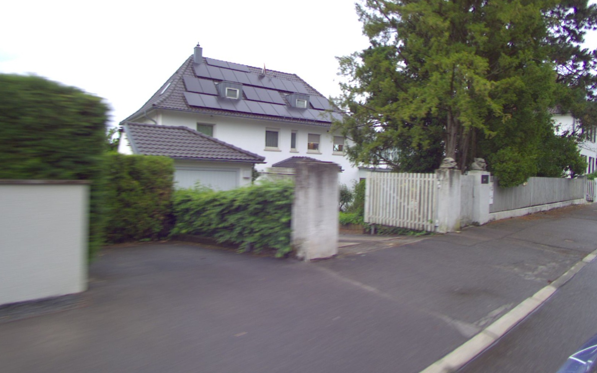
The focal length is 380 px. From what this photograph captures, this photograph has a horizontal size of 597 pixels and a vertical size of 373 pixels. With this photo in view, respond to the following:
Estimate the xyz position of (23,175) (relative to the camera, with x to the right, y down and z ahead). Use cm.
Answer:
(-295, -12, 392)

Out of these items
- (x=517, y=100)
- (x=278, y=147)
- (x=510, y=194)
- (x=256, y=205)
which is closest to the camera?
(x=256, y=205)

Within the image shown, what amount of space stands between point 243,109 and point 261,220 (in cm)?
1773

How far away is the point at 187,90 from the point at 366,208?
16.4 m

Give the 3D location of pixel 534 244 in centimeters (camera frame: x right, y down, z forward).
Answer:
(472, 112, 798)

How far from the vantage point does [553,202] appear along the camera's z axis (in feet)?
51.1

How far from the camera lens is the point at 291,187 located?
19.5 feet

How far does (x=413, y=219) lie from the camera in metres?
9.30

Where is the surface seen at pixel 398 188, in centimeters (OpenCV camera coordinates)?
(247, 5, 955)

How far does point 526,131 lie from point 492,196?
2.20 m

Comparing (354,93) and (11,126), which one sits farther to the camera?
(354,93)

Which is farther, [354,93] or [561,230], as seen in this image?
[354,93]

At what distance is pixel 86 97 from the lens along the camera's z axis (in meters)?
4.24

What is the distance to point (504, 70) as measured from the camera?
34.7 feet

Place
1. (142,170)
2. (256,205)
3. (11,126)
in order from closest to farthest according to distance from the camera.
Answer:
(11,126), (256,205), (142,170)

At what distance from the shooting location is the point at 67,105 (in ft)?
13.4

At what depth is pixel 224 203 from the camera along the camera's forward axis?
25.5ft

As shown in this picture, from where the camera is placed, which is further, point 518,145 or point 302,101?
point 302,101

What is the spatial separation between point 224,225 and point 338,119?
21.9 feet

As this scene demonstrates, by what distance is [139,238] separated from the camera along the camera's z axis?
9894 millimetres

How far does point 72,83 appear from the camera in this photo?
415 centimetres

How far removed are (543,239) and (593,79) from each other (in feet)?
37.4

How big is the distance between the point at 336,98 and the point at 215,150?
5041 mm
